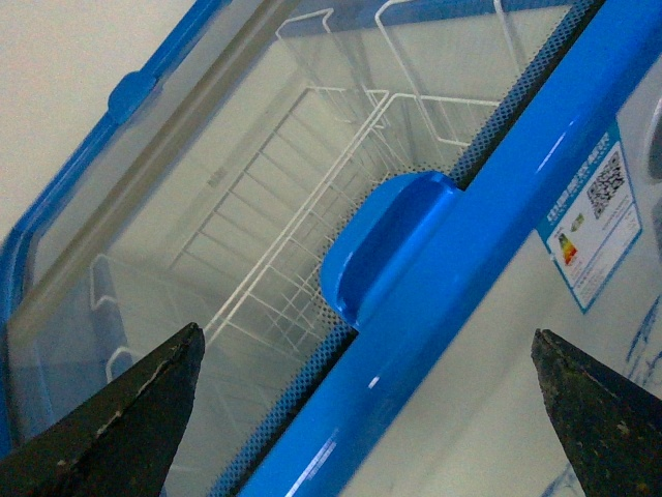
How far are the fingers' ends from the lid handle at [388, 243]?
87 millimeters
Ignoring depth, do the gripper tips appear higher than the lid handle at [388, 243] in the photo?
no
